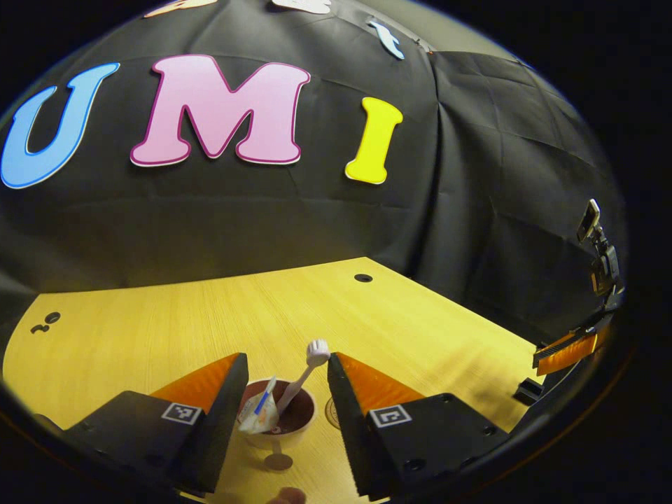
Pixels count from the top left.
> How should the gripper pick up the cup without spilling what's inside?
Grip it gently around its sides and keep it upright as it's lifted.
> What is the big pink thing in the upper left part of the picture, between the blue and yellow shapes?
It's a large letter M with a darker pink outline.
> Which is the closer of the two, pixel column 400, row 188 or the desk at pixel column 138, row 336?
The desk at pixel column 138, row 336
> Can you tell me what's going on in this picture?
A two-fingered gripper with orange and black jaws reaches toward a cup holding a few items on a light wood-look table, with colorful letters on a black backdrop behind it.
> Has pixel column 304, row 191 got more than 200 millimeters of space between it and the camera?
Yes
